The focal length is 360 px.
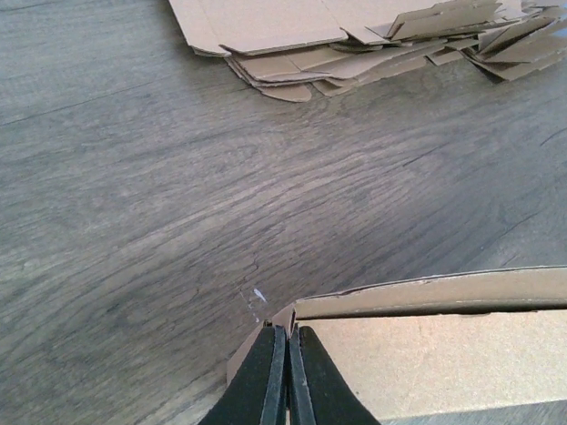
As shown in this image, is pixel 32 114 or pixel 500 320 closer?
pixel 500 320

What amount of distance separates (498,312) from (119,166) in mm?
264

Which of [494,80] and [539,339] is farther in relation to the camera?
[494,80]

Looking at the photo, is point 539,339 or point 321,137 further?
point 321,137

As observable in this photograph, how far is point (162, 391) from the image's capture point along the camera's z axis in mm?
207

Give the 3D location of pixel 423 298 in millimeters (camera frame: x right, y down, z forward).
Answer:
(43, 26, 108)

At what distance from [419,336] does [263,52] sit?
0.972ft

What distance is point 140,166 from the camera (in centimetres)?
28.0

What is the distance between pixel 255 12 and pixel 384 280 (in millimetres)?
292

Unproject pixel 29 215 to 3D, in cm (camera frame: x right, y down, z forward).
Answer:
(-17.4, 0.2, 24.2)

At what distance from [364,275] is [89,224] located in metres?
0.203

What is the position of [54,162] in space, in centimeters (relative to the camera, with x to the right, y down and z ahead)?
(-17.2, -3.7, 26.6)

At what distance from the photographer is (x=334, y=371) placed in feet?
0.220

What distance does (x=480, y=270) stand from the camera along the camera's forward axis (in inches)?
11.73

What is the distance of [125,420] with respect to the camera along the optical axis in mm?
196

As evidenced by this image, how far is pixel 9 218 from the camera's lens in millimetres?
238

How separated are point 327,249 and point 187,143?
146 mm

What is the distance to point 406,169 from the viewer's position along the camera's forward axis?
339mm

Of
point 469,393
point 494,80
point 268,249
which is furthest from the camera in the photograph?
point 494,80

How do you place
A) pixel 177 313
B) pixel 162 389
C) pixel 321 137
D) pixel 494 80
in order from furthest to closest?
pixel 494 80 → pixel 321 137 → pixel 177 313 → pixel 162 389

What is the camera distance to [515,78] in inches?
17.25

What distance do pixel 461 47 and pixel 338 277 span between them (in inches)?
13.01

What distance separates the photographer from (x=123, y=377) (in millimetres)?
206
